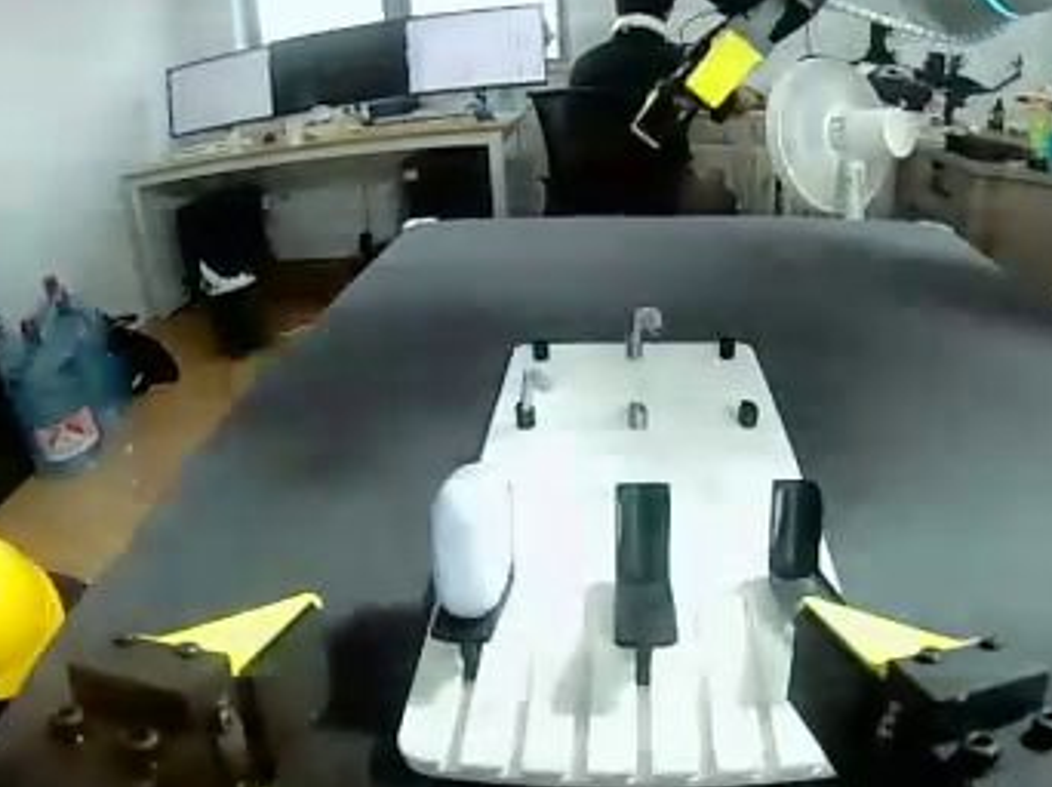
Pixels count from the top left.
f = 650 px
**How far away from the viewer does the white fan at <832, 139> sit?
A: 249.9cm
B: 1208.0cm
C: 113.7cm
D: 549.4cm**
C: 113.7cm

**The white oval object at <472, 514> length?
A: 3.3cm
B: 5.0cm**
B: 5.0cm

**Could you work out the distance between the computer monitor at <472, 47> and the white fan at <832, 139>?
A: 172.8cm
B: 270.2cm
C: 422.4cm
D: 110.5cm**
A: 172.8cm

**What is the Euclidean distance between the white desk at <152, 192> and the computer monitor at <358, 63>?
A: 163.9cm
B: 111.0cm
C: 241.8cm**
B: 111.0cm

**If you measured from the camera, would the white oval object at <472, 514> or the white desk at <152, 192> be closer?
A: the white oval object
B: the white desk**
A: the white oval object

